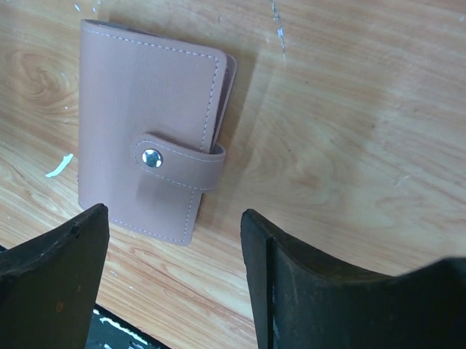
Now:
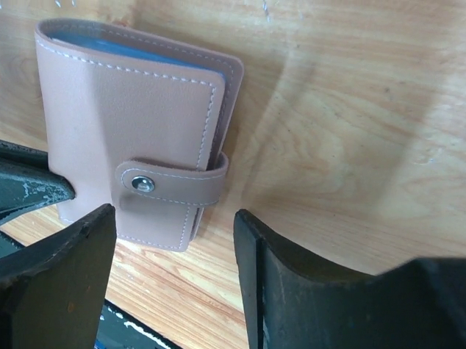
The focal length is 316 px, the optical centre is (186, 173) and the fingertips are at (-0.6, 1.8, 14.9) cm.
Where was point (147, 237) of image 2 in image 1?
[150, 227]
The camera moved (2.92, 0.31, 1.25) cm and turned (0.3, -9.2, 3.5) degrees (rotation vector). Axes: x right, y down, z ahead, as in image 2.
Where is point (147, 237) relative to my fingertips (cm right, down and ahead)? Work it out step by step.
In image 1: (150, 227)
Lens distortion: small
With the camera's turn undone = (150, 227) rotated by (-0.3, 9.2, -3.5) degrees = (204, 229)
Parallax in x = 204 - 147 = 57 px
Pixels from centre = 204 - 186 = 18 px
Depth = (focal length · move right - pixels from centre · move ahead) / parallax = (316 · 2.92 - 18 · 1.25) / 57 = (922.72 - 22.5) / 57 = 900.22 / 57 = 15.8 cm
Right of the camera = (x - centre x) · depth / focal length = (147 - 186) · 15.8 / 316 = -2.0 cm
Down from the camera = (y - centre y) · depth / focal length = (237 - 173) · 15.8 / 316 = 3.2 cm
Offset = (right, down, depth) - fingertips = (-2.0, 3.2, 15.8) - (-0.6, 1.8, 14.9) = (-1.4, 1.4, 0.9) cm
If I closed now, would that point be between the fingertips? maybe
